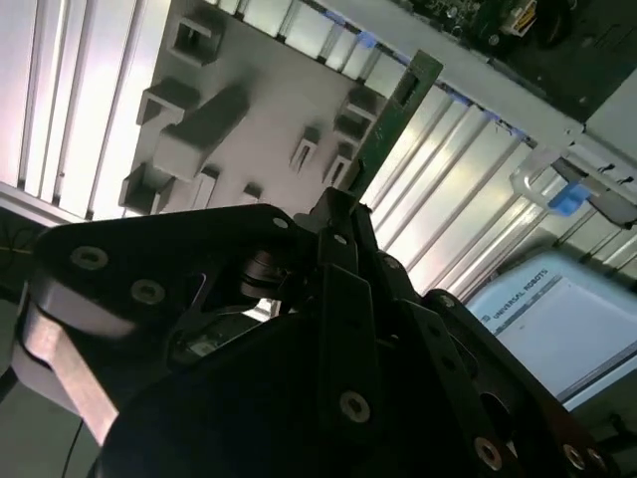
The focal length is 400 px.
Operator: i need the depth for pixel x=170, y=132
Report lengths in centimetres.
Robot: 24.7 cm.
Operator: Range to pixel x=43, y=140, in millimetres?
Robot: 413 mm.
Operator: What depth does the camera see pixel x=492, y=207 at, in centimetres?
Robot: 41.2 cm.
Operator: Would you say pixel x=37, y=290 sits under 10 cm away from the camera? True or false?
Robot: True.
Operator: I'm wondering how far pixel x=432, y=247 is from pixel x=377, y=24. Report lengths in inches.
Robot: 11.9 in.
